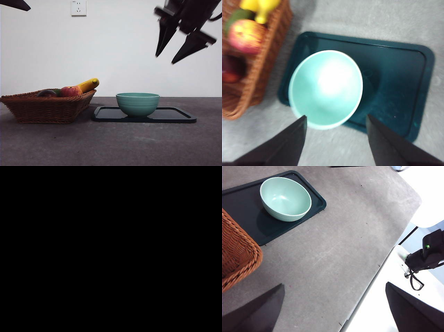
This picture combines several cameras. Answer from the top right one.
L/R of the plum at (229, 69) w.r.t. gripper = left
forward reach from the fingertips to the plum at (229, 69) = 20.7 centimeters
